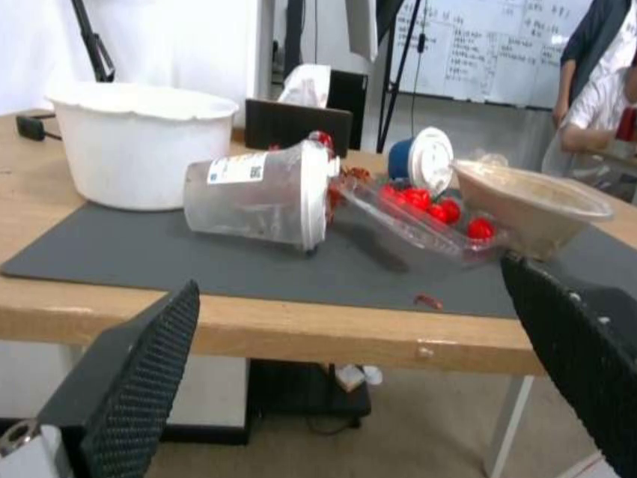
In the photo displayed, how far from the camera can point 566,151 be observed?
5.867 ft

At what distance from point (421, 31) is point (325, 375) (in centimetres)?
201.0

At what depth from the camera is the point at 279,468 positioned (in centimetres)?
107.2

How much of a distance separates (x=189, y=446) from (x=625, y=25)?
2402 mm

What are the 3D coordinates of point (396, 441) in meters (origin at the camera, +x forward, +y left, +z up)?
(1.211, -0.263, -0.510)

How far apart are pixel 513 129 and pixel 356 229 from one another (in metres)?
3.121

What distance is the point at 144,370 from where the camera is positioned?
8.2cm

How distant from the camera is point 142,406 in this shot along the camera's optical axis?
0.268ft

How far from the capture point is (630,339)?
7.2 centimetres

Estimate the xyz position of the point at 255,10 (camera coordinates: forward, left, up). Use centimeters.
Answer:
(76.5, 13.0, 35.7)

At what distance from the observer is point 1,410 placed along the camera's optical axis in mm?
1020

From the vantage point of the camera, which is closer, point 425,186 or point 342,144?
point 425,186

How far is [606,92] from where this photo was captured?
173.4 cm

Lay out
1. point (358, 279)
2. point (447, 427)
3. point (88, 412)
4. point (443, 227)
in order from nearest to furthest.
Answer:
point (88, 412) → point (358, 279) → point (443, 227) → point (447, 427)

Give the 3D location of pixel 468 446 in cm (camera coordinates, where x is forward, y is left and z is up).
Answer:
(122.7, -51.4, -53.2)

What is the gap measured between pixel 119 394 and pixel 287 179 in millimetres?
280

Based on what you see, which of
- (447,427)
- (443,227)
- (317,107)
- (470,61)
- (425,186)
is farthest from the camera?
(470,61)

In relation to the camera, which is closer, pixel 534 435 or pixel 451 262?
pixel 451 262

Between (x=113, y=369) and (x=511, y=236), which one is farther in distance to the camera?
(x=511, y=236)

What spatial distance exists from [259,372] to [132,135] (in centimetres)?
98.0

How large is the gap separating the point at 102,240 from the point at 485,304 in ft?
1.205

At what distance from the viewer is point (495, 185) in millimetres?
432

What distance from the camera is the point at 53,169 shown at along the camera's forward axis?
504 millimetres
